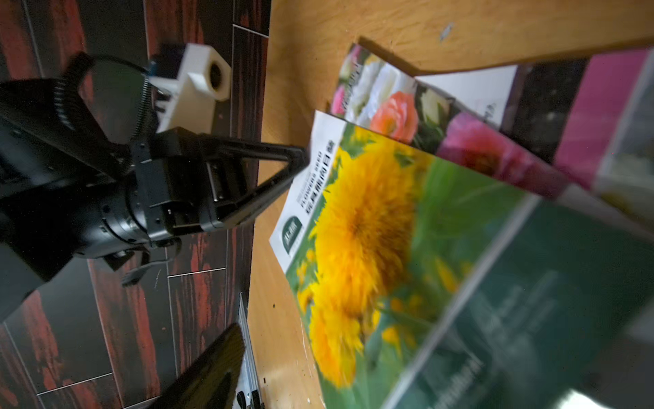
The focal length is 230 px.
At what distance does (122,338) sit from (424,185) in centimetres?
69.8

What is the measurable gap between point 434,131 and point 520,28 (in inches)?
1.46

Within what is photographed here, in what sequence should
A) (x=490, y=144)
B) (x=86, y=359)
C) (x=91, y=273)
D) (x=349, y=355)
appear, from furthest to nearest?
(x=86, y=359) → (x=91, y=273) → (x=349, y=355) → (x=490, y=144)

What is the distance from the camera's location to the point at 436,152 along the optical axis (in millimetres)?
93

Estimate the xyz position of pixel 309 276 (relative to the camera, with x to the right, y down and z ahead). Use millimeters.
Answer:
(-11, 43, 149)

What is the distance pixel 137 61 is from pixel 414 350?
47.2 cm

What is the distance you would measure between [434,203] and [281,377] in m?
0.31

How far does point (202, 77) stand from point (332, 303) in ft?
0.54

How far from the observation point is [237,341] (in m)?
0.10

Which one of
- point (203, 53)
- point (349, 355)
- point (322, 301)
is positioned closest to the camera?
point (349, 355)

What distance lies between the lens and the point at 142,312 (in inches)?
19.90

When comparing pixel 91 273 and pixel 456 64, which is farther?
pixel 91 273

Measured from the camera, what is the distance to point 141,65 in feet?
1.13

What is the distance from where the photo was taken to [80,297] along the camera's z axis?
439 mm

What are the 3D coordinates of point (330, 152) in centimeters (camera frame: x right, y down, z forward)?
(0.3, -3.2, 15.4)

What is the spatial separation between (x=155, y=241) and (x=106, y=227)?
53 mm

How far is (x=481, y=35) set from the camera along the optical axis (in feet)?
0.27

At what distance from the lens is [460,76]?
0.284 feet

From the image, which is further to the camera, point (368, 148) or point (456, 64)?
point (368, 148)

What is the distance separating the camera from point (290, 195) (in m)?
0.20

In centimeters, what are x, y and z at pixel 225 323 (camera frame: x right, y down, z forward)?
(-27.1, 29.7, 62.3)

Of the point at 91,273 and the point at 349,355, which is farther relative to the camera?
the point at 91,273

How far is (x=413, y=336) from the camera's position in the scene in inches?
3.20
